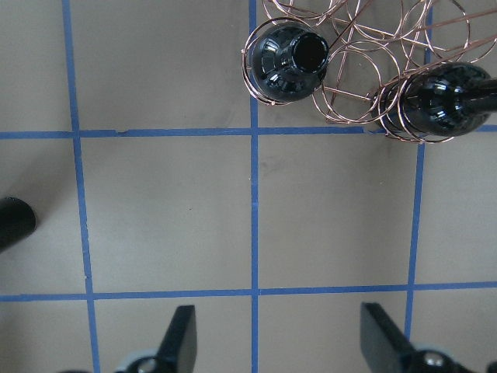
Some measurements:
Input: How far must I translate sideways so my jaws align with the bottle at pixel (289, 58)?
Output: Right by 0.015 meters.
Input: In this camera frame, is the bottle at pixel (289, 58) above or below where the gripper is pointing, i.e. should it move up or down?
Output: Up.
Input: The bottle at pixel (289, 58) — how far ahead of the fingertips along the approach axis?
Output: Approx. 0.104 meters.
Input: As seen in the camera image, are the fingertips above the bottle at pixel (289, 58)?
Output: No.
